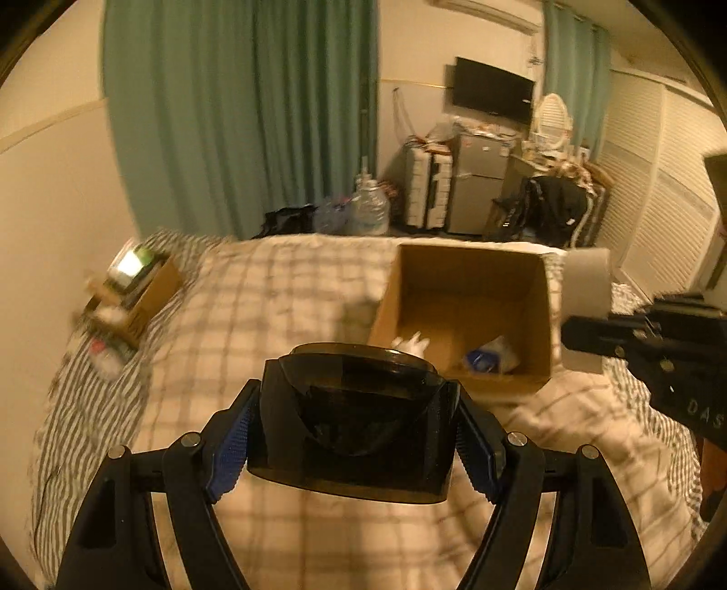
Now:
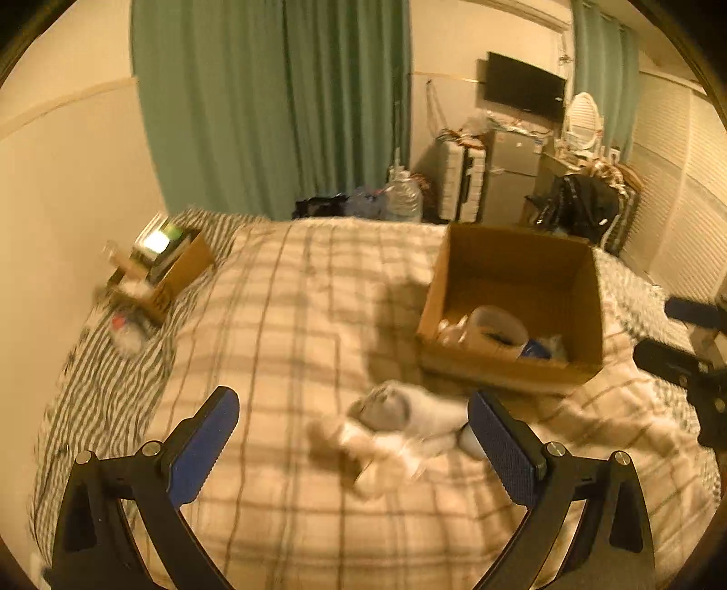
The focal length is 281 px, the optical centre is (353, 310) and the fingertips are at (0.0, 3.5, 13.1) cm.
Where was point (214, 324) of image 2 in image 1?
[185, 350]
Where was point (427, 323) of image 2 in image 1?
[378, 341]
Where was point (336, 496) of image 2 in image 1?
[297, 504]
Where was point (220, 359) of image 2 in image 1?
[191, 383]
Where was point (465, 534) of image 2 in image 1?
[420, 537]
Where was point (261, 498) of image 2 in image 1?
[234, 508]
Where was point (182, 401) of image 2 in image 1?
[160, 423]
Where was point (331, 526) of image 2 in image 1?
[294, 531]
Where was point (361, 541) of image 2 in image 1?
[320, 543]
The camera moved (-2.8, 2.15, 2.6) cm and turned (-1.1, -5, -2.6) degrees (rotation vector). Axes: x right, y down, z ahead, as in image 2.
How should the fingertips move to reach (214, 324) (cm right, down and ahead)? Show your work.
In image 1: (185, 350)
Lens distortion: too large to triangulate
Depth: about 32.9 cm
Right of the camera: about -17.9 cm
Down from the camera: about 1.8 cm
Offset = (right, down, depth) - fingertips = (-17.9, 1.8, 32.9) - (0.0, 3.5, 13.1) = (-17.9, -1.7, 19.8) cm
Between the fingers? no
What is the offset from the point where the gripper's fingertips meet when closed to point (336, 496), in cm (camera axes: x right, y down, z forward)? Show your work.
In image 1: (297, 504)
Lens distortion: too large to triangulate
Depth: about 21.1 cm
Right of the camera: about -1.5 cm
Down from the camera: about 16.6 cm
Offset = (right, down, depth) - fingertips = (-1.5, 16.6, 21.1) - (0.0, 3.5, 13.1) = (-1.5, 13.1, 8.0) cm
Between the fingers? no
